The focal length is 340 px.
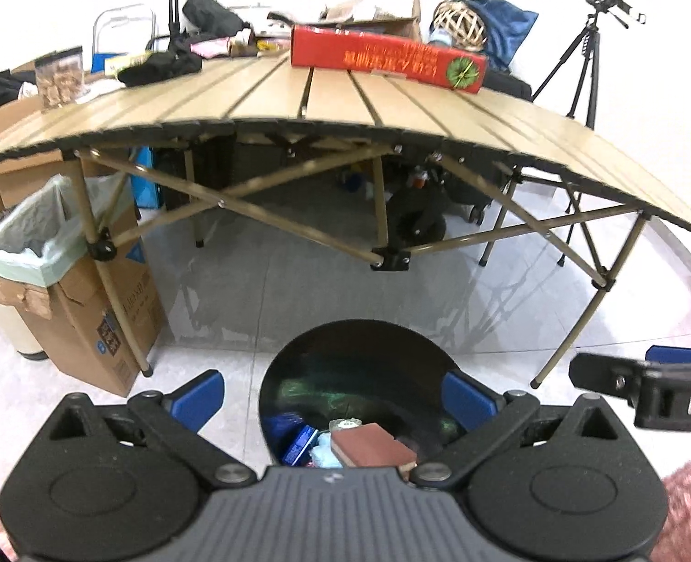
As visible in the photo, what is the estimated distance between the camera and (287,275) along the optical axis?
856 millimetres

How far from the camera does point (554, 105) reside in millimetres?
1224

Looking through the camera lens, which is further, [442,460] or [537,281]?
[537,281]

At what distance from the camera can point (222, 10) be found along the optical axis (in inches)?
33.73

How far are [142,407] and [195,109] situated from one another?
10.38 inches

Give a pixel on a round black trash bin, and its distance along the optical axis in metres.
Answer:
[290,362], 0.370 metres

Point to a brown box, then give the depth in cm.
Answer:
(369, 447), 40.3 cm

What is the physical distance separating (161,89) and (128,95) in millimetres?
45

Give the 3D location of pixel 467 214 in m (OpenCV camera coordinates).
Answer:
(0.463, -0.253, 1.227)

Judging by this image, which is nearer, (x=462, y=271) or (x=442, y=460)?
(x=442, y=460)

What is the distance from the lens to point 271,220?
0.373 m

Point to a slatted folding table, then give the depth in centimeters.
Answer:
(337, 104), 28.7 centimeters

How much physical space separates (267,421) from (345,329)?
13.9 centimetres

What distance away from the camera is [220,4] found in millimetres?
866

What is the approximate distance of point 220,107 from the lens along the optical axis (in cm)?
25.5

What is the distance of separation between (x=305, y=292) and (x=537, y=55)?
1.397 metres

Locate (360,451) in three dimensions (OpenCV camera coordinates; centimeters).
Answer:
(2.0, 21.4, 39.5)

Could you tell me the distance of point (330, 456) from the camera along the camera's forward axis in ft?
1.392

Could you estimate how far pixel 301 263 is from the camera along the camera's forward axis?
892 mm
